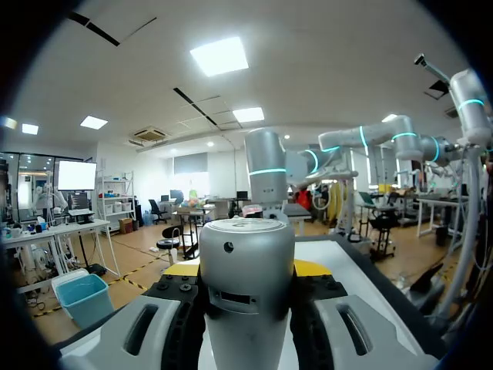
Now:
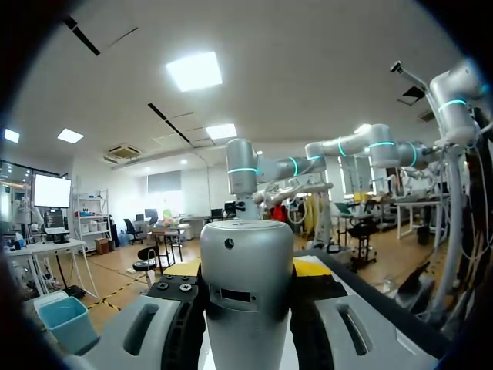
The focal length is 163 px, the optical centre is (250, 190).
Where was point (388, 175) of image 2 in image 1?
[413, 169]
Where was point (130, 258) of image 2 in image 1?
[154, 237]
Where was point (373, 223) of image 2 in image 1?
[394, 217]
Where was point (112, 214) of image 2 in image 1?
[137, 195]
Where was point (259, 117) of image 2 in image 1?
[287, 101]
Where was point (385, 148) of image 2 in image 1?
[408, 139]
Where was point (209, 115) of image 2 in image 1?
[236, 99]
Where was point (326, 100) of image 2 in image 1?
[354, 87]
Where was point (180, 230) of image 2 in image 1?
[205, 210]
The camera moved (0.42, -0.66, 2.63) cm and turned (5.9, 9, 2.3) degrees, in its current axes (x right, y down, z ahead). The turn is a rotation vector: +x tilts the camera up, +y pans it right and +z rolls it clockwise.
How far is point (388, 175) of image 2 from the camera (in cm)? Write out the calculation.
In image 1: (413, 169)
Lens distortion: too large to triangulate
Estimated depth ≈ 397.4 cm
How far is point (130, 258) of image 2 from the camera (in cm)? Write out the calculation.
In image 1: (154, 237)
Lens distortion: too large to triangulate
Estimated depth ≈ 268.0 cm
